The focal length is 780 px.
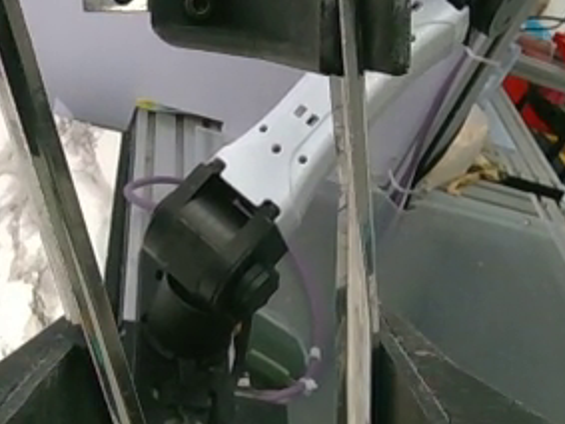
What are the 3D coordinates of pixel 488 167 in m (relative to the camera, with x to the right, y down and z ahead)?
(0.265, -0.058, 1.015)

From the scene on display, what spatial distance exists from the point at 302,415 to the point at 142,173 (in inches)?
10.91

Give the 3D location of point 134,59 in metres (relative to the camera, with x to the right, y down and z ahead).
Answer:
(-0.145, -0.150, 0.767)

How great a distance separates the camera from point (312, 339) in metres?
0.65

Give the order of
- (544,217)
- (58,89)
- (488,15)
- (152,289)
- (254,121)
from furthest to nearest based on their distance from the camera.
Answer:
(544,217)
(254,121)
(58,89)
(152,289)
(488,15)

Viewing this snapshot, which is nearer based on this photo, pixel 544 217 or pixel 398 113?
pixel 398 113

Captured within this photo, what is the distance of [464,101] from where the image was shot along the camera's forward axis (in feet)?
2.61

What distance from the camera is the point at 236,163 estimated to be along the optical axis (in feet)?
1.67

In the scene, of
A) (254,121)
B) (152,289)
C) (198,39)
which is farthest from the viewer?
(254,121)

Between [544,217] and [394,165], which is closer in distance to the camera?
[394,165]

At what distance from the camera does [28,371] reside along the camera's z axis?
4.17 inches

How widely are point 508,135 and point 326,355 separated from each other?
602mm

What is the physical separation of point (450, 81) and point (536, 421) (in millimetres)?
724

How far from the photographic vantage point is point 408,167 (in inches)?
33.39

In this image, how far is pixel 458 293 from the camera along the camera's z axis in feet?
2.58

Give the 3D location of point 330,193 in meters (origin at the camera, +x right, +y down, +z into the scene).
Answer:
(0.050, -0.020, 0.828)

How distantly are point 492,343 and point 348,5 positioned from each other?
2.203 feet

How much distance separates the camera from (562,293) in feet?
2.82

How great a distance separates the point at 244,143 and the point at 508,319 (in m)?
0.40

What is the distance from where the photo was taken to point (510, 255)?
0.88 metres

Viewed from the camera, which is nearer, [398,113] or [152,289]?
[152,289]

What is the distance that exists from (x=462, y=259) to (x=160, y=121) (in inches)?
13.69

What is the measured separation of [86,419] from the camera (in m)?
0.12
